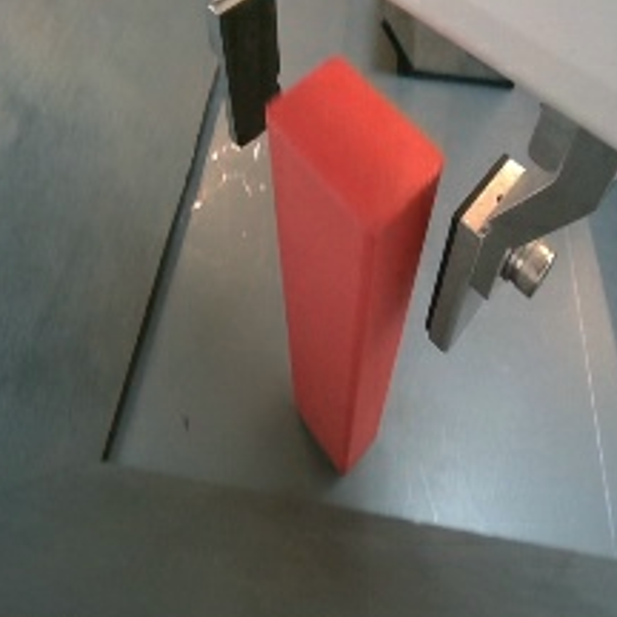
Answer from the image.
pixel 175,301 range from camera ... 0.268 m
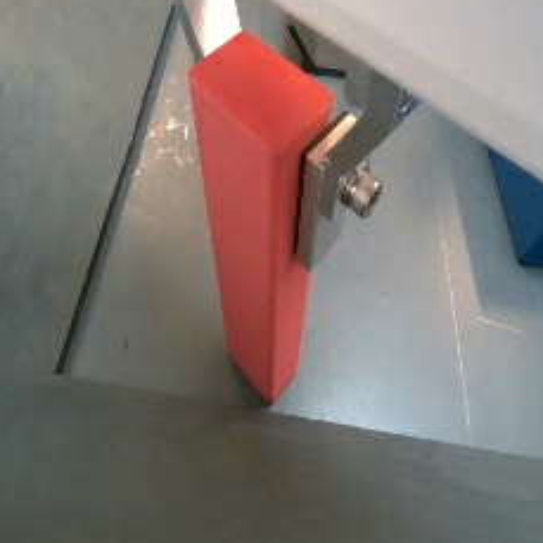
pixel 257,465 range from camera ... 0.170 m
